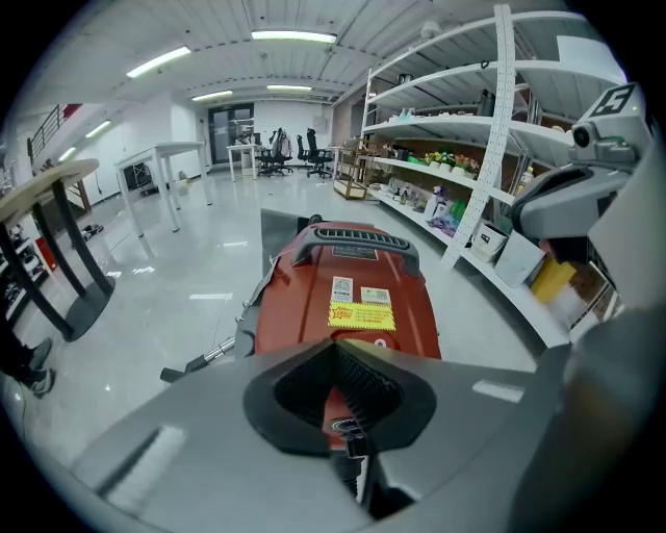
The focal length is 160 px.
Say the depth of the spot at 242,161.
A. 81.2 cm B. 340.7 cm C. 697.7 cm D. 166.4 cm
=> B. 340.7 cm
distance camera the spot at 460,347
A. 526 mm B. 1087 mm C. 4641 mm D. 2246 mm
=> A. 526 mm
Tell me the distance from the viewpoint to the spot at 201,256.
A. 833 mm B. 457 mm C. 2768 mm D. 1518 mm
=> A. 833 mm
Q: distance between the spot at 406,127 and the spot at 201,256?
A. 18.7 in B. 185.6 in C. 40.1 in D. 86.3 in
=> D. 86.3 in
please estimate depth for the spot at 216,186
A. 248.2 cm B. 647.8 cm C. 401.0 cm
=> A. 248.2 cm
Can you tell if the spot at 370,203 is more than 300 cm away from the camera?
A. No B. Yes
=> A. No
